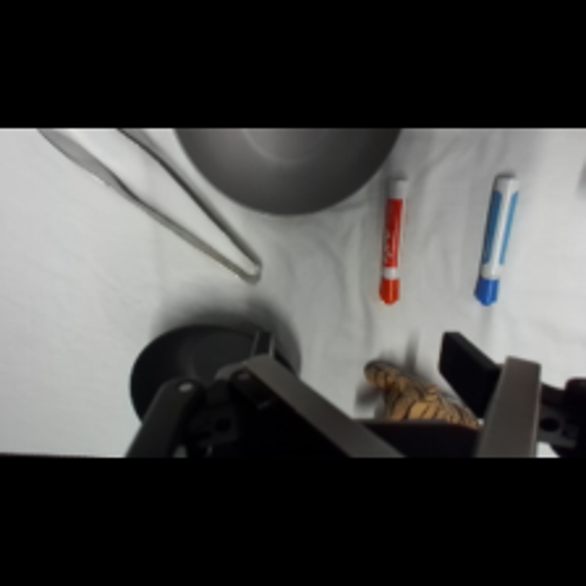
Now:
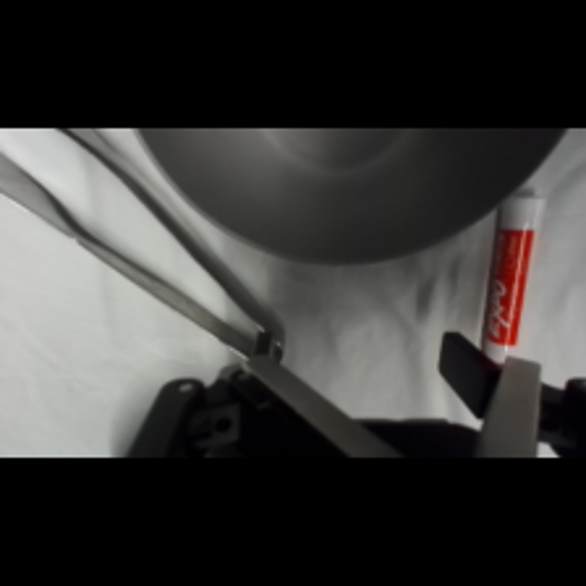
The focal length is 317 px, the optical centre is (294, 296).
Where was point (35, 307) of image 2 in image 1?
[102, 247]
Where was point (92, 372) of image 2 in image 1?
[139, 291]
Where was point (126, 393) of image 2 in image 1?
[161, 305]
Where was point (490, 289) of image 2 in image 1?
[383, 235]
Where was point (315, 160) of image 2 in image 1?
[278, 155]
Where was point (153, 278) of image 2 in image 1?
[179, 228]
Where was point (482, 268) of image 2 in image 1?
[379, 222]
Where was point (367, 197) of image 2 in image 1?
[308, 178]
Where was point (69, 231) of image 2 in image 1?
[129, 199]
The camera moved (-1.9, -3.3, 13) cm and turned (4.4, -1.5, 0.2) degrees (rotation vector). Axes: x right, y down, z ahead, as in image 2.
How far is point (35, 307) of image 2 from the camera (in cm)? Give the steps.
In image 1: (102, 247)
Lens distortion: small
Without the rotation = (102, 247) rotated by (-4.4, 1.5, -0.2) degrees = (115, 273)
Shift in x = 115 − 35 = 80 px
Pixels from centre = 115 − 294 = -179 px
Depth = (focal length × move right − pixels from centre × move ahead) / shift = (317 × (-1.9) − (-179) × 13) / 80 = (-602.3 − (-2327)) / 80 = 1724.7 / 80 = 21.6 cm
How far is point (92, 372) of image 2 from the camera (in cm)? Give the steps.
In image 1: (139, 291)
Lens distortion: small
Without the rotation = (139, 291) rotated by (-4.4, 1.5, -0.2) degrees = (149, 316)
Shift in x = 149 − 92 = 57 px
Pixels from centre = 149 − 294 = -145 px
Depth = (focal length × move right − pixels from centre × move ahead) / shift = (317 × (-1.9) − (-145) × 13) / 57 = (-602.3 − (-1885)) / 57 = 1282.7 / 57 = 22.5 cm
